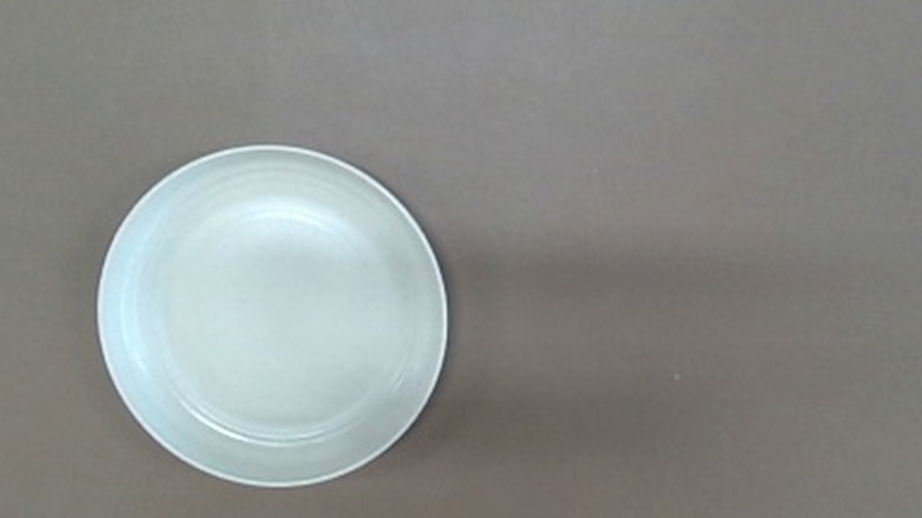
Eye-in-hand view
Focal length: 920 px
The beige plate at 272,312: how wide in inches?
Close to 8 inches.
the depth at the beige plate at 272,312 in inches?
It's about 21 inches away.
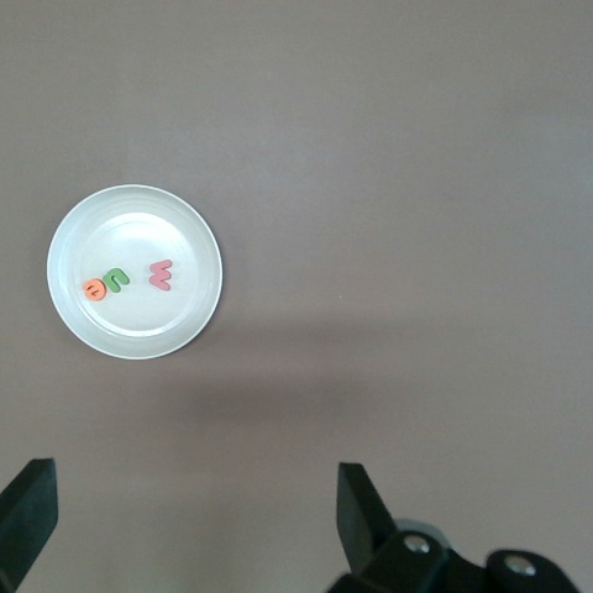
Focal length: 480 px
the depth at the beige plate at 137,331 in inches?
It's about 22 inches away.
